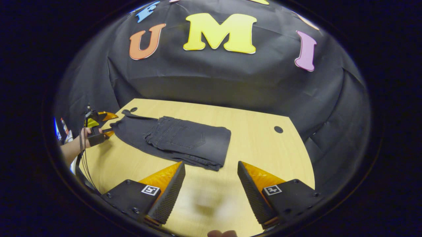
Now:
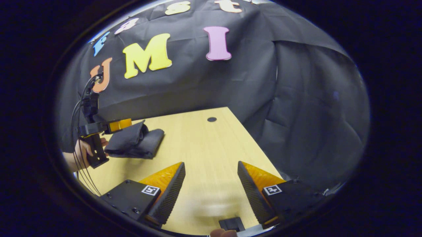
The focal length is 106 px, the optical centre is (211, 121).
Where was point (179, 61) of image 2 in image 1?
[265, 53]
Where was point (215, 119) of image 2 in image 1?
[282, 130]
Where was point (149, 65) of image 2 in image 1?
[224, 42]
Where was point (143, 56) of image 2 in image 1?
[217, 30]
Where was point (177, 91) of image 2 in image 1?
[251, 85]
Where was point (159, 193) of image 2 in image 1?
on the gripper
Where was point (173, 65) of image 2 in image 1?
[256, 54]
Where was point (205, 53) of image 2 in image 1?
[294, 56]
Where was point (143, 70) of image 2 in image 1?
[213, 46]
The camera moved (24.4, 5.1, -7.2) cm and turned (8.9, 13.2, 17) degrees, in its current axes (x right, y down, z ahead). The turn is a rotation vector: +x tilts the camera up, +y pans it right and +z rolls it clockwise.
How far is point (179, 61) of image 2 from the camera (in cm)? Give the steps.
In image 1: (265, 53)
Lens distortion: too large to triangulate
Depth ~ 51.7 cm
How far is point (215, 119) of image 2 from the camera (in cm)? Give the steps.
In image 1: (282, 130)
Lens distortion: too large to triangulate
Depth ~ 60.8 cm
